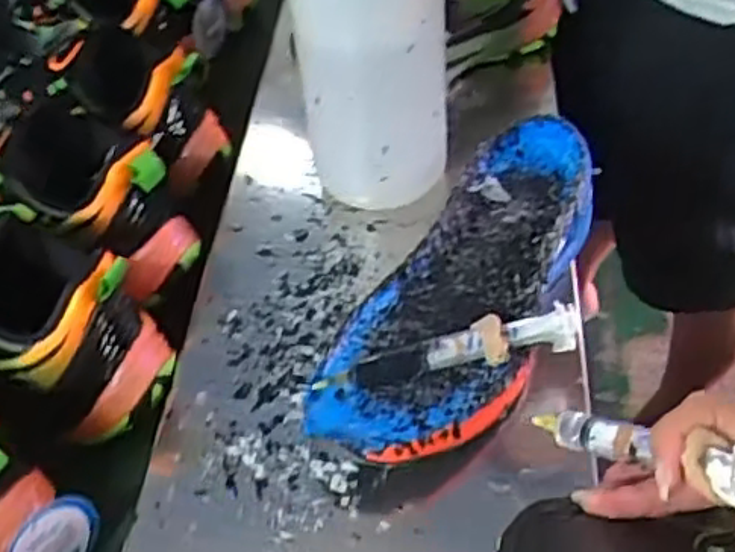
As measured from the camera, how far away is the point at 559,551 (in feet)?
1.029

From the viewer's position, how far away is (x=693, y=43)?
731 mm

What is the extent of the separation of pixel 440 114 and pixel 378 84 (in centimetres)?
5.6

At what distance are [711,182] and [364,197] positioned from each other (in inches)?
15.32

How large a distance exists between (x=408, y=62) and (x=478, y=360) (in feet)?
0.600

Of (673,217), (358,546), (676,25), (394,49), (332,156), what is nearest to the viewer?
(358,546)

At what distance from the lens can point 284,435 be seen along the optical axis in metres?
0.486

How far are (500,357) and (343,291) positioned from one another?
0.130 m

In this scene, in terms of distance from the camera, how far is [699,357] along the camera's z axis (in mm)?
1135

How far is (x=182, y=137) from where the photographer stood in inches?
26.25

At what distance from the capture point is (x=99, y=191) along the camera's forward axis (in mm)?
536

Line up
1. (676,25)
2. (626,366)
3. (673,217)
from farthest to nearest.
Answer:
1. (626,366)
2. (673,217)
3. (676,25)

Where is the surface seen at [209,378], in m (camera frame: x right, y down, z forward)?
(-0.092, 0.059, 0.519)

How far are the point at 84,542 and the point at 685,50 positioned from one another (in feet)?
1.934

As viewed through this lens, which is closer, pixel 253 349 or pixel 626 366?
pixel 253 349

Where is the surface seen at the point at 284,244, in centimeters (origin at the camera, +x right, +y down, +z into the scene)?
(-5.6, -2.1, 59.3)

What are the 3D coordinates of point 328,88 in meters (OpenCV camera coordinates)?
(-0.024, -0.114, 0.540)

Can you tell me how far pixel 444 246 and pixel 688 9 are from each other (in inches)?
14.04

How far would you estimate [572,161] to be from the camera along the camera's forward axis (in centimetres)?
57.6

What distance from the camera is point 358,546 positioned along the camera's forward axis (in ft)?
1.435

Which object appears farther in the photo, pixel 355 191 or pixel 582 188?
pixel 355 191

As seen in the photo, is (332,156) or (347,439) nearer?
(347,439)

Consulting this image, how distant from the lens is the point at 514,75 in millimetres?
737
